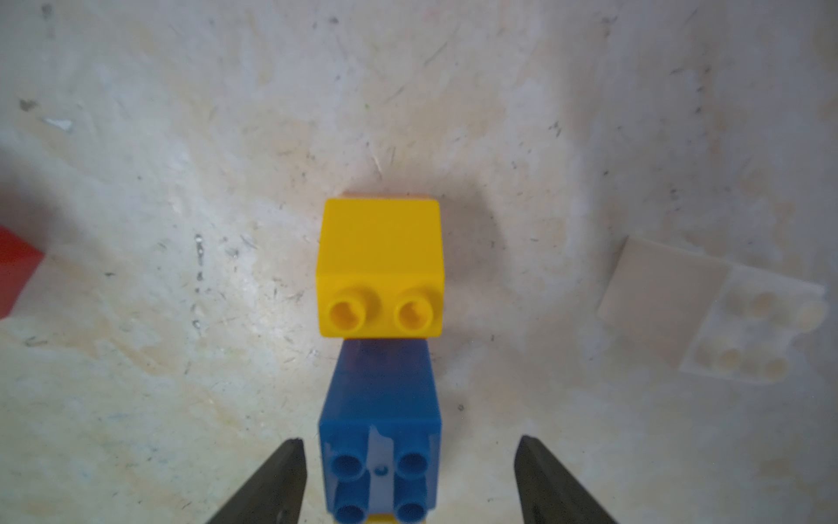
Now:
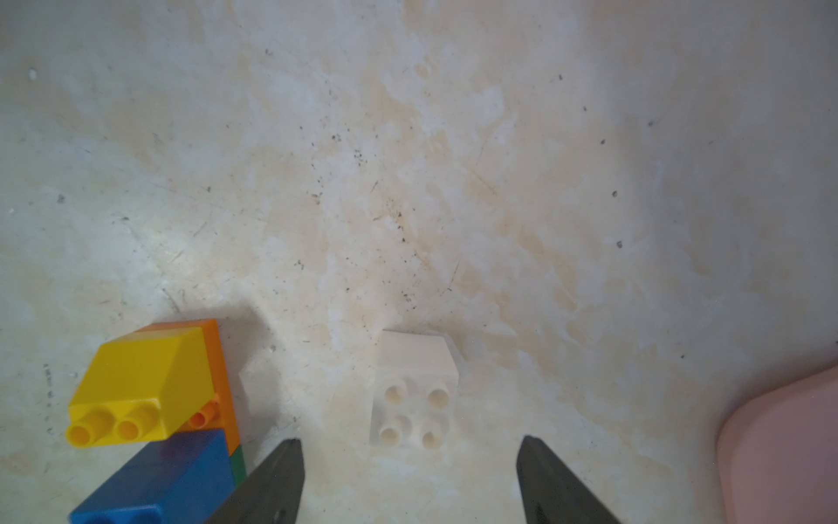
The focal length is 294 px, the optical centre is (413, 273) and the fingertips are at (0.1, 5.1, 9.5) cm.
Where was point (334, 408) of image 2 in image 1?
[543, 328]
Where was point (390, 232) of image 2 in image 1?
[686, 95]
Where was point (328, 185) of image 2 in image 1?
[627, 7]
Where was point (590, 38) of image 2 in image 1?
out of view
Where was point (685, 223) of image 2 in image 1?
out of view
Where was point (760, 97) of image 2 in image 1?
out of view
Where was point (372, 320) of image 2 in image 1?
[621, 221]
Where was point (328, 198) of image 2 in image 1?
[623, 27]
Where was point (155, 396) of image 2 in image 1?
[438, 276]
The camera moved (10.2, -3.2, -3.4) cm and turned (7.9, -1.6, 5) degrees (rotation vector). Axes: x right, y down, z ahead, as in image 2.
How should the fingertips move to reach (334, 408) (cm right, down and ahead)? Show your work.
Same point in image 1: (543, 328)
Lens distortion: small
Corrected for the turn = (543, 328) rotated by (-7.9, 1.6, -5) degrees = (564, 360)
Parallax in x = 564 − 334 = 230 px
Pixels from centre = 564 − 413 = 151 px
Depth = (focal length × move right − pixels from centre × move ahead) / parallax = (294 × 10.2 − 151 × (-3.4)) / 230 = (2998.8 − (-513.4)) / 230 = 3512.2 / 230 = 15.3 cm
Right of the camera ≈ -4.1 cm
Down from the camera ≈ 6.5 cm
From the fingertips = (right, down, depth) − fingertips = (-4.1, 6.5, 15.3) − (0.1, 5.1, 9.5) = (-4.2, 1.4, 5.8) cm
Between the fingers? no
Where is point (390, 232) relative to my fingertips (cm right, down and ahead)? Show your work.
Same point in image 1: (686, 95)
Lens distortion: small
Corrected for the turn = (686, 95) rotated by (-7.9, 1.6, -5) degrees = (666, 121)
Parallax in x = 666 − 390 = 276 px
Pixels from centre = 666 − 413 = 253 px
Depth = (focal length × move right − pixels from centre × move ahead) / parallax = (294 × 10.2 − 253 × (-3.4)) / 276 = (2998.8 − (-860.2)) / 276 = 3859 / 276 = 14.0 cm
Right of the camera ≈ -1.1 cm
Down from the camera ≈ -1.8 cm
From the fingertips = (right, down, depth) − fingertips = (-1.1, -1.8, 14.0) − (0.1, 5.1, 9.5) = (-1.2, -6.9, 4.5) cm
Between the fingers? no
